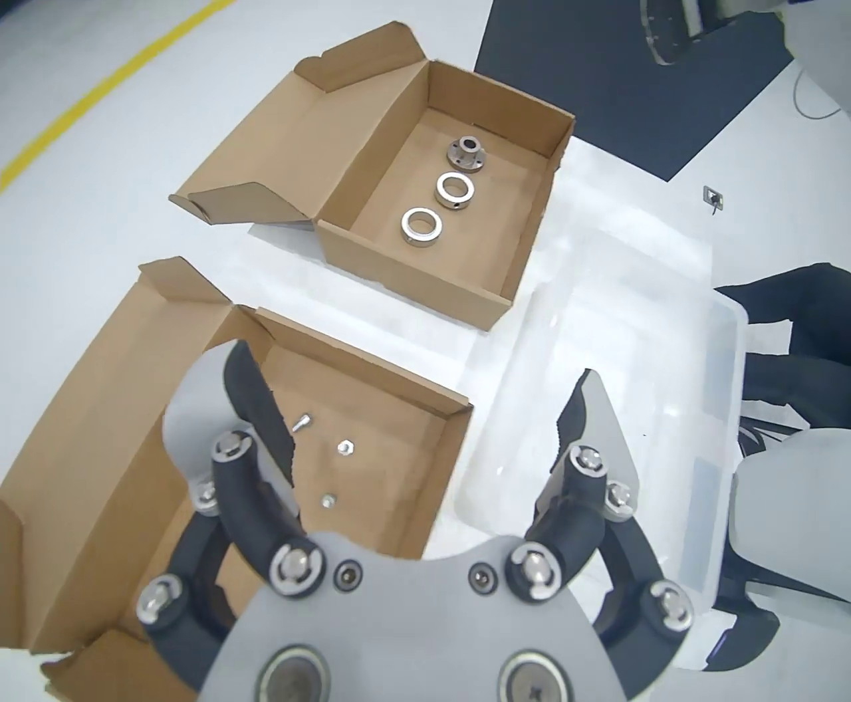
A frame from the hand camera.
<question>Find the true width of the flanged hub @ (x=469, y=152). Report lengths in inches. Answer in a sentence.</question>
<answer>Width-wise, the flanged hub @ (x=469, y=152) comes in at 2 inches.</answer>
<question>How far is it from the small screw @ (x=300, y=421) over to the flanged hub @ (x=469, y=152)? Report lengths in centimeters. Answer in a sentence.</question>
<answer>In the real scene, the small screw @ (x=300, y=421) and the flanged hub @ (x=469, y=152) are separated by 40 centimeters, point to point.</answer>
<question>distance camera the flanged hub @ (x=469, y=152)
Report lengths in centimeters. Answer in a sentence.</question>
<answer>The distance from the camera to the flanged hub @ (x=469, y=152) is 42 centimeters.</answer>
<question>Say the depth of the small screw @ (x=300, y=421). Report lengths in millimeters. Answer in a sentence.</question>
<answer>The camera is separated from the small screw @ (x=300, y=421) by 313 millimeters.</answer>
